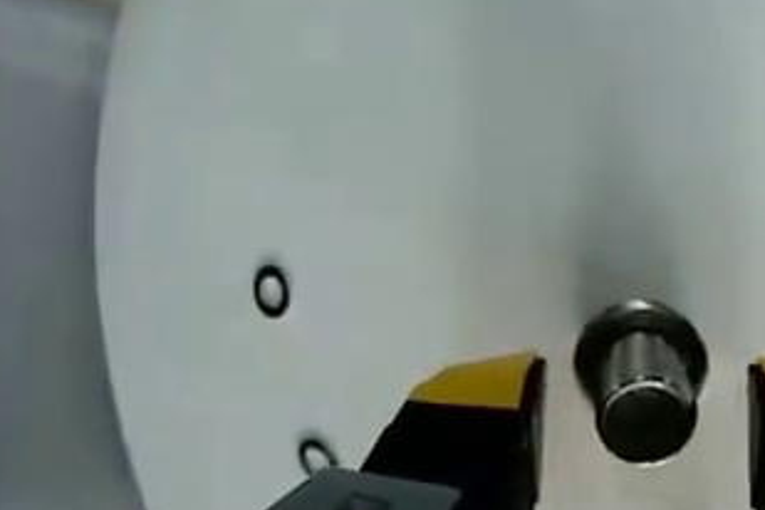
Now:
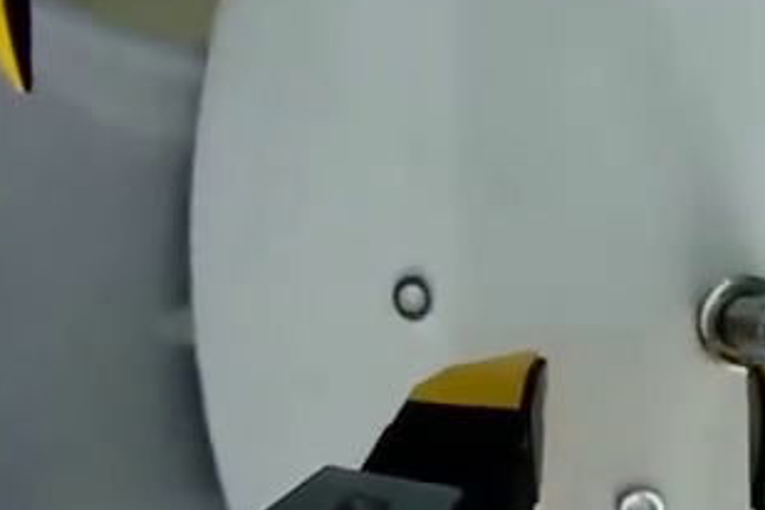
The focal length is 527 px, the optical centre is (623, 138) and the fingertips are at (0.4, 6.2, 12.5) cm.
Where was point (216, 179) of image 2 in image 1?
[122, 154]
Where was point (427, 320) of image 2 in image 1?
[286, 315]
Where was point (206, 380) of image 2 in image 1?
[111, 362]
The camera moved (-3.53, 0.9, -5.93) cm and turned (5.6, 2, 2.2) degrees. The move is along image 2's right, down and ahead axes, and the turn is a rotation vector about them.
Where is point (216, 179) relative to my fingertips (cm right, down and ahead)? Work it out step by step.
Match in image 1: (122, 154)
Lens distortion: too large to triangulate
Depth by eye ≈ 21.4 cm
Right of the camera ≈ -21.2 cm
Down from the camera ≈ 2.1 cm
Offset = (right, down, depth) - fingertips = (-21.2, 2.1, 21.4) - (0.4, 6.2, 12.5) = (-21.6, -4.1, 8.9) cm
Between the fingers? no
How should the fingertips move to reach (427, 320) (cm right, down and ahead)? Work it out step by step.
Match in image 1: (286, 315)
Lens distortion: too large to triangulate
Depth by eye ≈ 19.6 cm
Right of the camera ≈ -8.0 cm
Down from the camera ≈ 7.4 cm
Offset = (right, down, depth) - fingertips = (-8.0, 7.4, 19.6) - (0.4, 6.2, 12.5) = (-8.4, 1.2, 7.1) cm
Between the fingers? no
